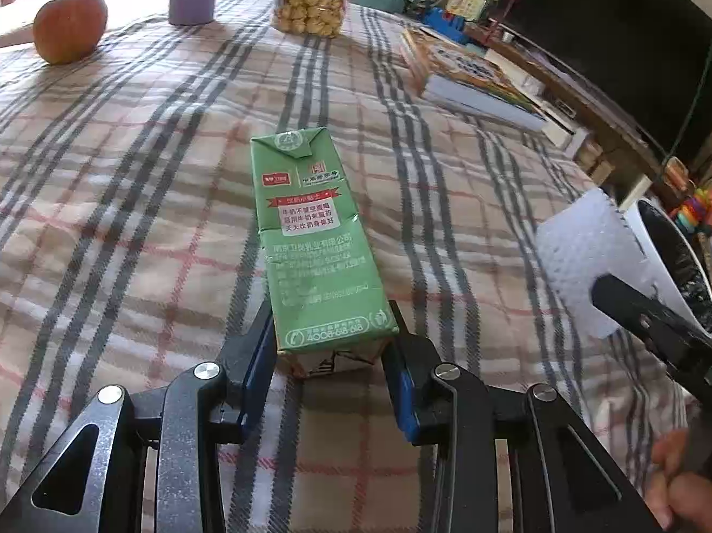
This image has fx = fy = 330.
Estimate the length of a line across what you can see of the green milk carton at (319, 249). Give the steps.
Real size ~ 3.1 cm
Endpoints: (266, 258), (367, 242)
Size in the image = sqrt((367 - 266)**2 + (258 - 242)**2) = 102 px
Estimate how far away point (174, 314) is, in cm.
11.9
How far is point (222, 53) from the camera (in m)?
0.282
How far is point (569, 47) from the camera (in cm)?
105.2
